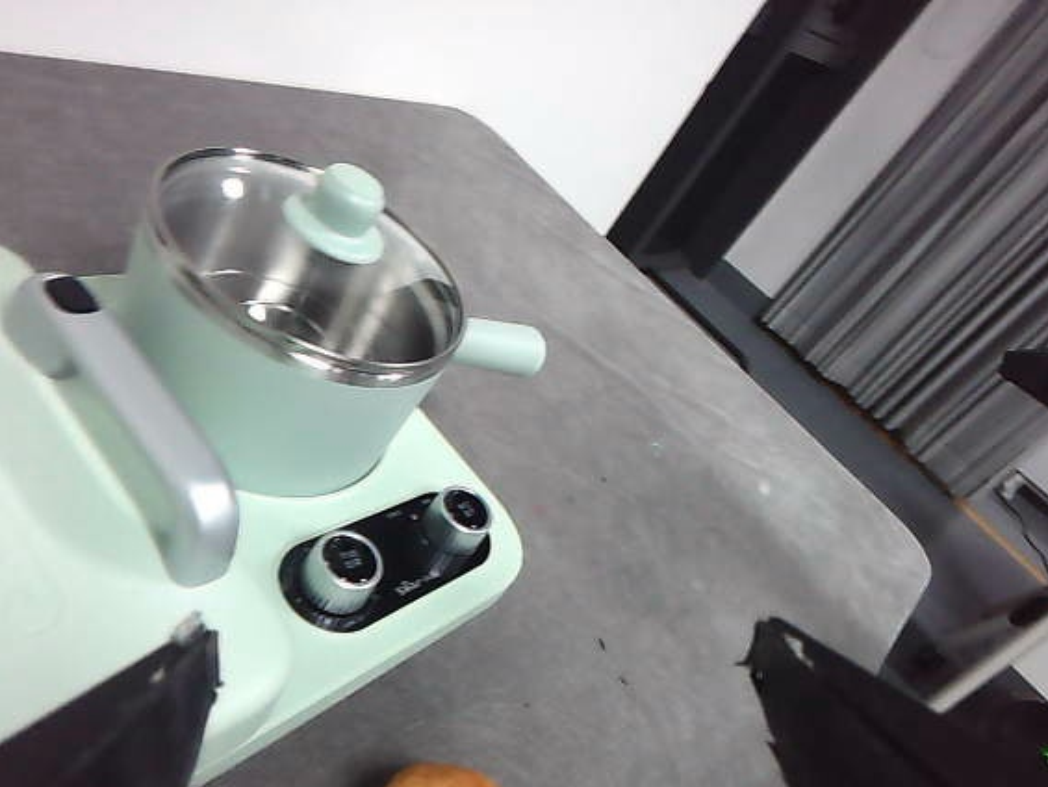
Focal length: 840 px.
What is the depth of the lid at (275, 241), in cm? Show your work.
Actual span ≈ 15.5 cm
Opposite edges: (154, 181), (461, 334)
Span in pixels = √((461 − 154)² + (334 − 181)²) = 343 px
Depth = focal length × actual span ÷ span in pixels = 840 × 15.5 ÷ 343 = 38.0 cm
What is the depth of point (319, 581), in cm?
36.9
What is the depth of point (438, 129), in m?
1.009
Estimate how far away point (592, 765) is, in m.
0.468
